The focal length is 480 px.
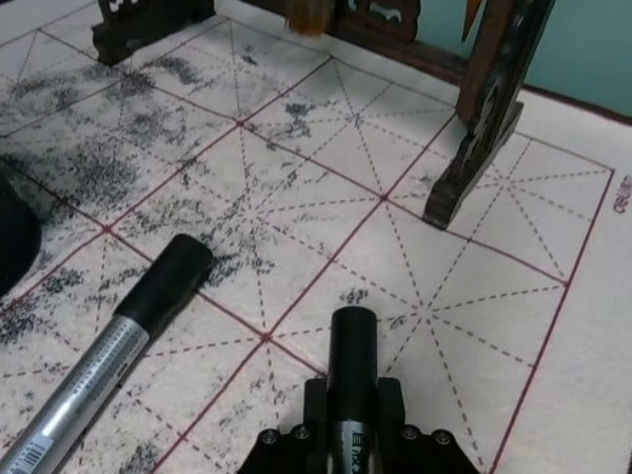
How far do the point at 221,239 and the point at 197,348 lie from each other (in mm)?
57

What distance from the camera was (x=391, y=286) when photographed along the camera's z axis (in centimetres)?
21.6

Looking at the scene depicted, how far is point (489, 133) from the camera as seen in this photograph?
0.756ft

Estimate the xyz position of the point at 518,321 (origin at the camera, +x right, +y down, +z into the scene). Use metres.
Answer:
(0.088, 0.037, 0.204)

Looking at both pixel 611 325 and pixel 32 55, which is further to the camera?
pixel 32 55

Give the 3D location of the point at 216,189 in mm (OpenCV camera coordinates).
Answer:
(-52, -25, 252)

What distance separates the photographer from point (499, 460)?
6.60 inches

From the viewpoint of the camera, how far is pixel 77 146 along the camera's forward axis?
0.890 feet

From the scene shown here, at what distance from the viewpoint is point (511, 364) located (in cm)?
19.1

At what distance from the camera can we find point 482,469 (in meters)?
0.17

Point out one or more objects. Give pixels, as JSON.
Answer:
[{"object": "water-based marker", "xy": [353, 358]}]

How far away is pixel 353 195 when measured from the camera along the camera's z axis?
0.827 ft

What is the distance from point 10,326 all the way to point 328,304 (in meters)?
0.13

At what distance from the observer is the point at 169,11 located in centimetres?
34.2

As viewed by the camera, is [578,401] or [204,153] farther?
[204,153]

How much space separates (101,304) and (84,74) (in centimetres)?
18.7

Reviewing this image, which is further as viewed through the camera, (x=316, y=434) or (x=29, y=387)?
(x=29, y=387)

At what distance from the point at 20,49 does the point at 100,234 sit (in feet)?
0.65
